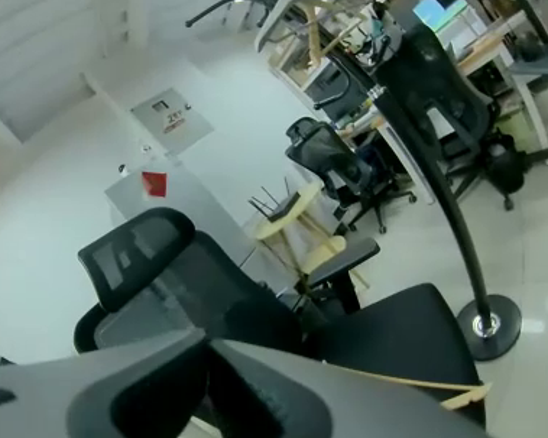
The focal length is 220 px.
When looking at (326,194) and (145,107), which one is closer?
(145,107)

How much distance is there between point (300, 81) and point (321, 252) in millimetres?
2234

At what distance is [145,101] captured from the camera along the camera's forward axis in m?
1.536

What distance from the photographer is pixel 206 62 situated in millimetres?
2119

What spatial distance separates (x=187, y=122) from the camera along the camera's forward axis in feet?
5.534

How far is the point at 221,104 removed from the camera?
1.939 m

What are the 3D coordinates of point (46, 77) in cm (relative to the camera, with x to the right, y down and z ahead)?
(-185.5, -130.5, 101.5)

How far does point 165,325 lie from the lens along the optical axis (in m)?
0.449

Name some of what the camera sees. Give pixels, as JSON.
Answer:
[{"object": "hanger", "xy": [401, 383]}]

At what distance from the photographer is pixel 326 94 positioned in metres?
2.407

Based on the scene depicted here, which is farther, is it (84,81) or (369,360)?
(84,81)

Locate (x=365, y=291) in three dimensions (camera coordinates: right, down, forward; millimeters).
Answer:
(628, 476, 1463)

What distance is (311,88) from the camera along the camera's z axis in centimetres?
282.2

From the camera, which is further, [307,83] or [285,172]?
[307,83]

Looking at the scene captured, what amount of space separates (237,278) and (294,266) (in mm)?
1114

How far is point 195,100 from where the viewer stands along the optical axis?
70.63 inches

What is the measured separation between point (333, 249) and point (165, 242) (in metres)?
1.155

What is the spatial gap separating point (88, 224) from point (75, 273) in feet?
1.333
